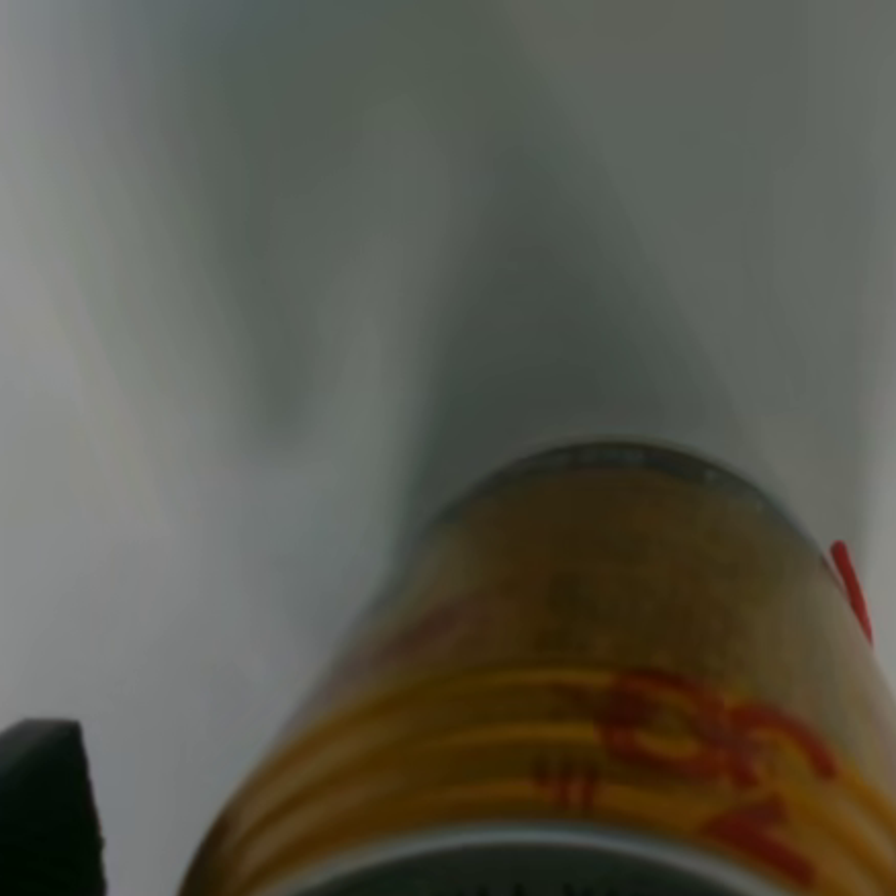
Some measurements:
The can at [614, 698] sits 4.3 cm from the gripper's fingertips.
